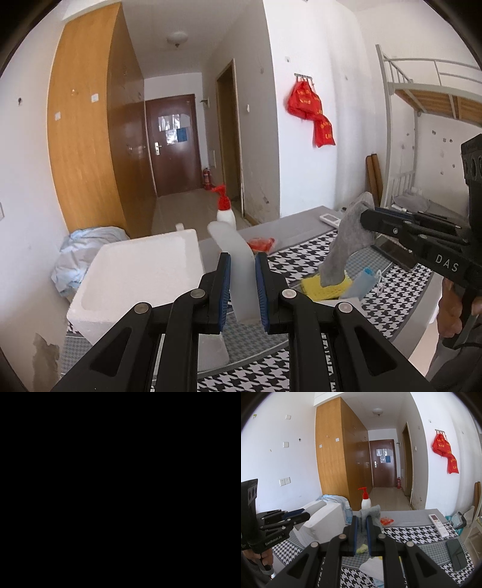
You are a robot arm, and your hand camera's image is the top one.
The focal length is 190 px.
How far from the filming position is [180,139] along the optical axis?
342.9 cm

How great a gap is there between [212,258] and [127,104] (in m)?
2.028

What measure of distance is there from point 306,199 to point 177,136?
2905 millimetres

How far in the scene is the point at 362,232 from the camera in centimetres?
14.9

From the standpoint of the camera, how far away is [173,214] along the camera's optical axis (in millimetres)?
2725

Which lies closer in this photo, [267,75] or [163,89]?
[267,75]

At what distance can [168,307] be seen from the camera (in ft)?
0.241

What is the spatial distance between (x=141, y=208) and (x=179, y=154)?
1.964 metres

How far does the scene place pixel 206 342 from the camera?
168 mm

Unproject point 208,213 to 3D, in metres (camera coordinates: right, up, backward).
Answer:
(-0.486, -0.048, -2.658)

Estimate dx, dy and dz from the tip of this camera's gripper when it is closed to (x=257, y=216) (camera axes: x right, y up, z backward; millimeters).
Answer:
(168, -30, -1956)

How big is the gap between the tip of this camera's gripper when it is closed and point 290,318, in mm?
68

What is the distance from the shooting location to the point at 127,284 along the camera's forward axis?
0.181m

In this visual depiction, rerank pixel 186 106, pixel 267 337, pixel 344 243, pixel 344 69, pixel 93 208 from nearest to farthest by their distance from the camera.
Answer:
pixel 344 243 < pixel 267 337 < pixel 93 208 < pixel 344 69 < pixel 186 106

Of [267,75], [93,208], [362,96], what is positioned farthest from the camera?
[362,96]

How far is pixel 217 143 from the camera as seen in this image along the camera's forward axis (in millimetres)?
2901

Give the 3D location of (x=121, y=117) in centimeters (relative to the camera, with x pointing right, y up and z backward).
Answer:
(-113.0, 86.7, -130.0)

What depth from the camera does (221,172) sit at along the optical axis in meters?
3.052

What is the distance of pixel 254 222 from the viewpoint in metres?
2.164

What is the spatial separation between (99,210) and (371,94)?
318.5cm

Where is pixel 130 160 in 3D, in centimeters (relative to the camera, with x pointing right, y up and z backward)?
(-117.7, 51.8, -165.4)

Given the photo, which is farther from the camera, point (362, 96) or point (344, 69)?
point (362, 96)

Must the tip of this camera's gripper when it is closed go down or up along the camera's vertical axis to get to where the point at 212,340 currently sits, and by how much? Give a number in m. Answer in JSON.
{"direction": "down", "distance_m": 0.111}

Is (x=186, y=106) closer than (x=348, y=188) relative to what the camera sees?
No

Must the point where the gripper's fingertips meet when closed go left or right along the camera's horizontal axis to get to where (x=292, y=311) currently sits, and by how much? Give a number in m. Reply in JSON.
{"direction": "right", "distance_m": 0.022}

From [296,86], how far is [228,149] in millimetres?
1668

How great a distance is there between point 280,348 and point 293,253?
0.886 ft
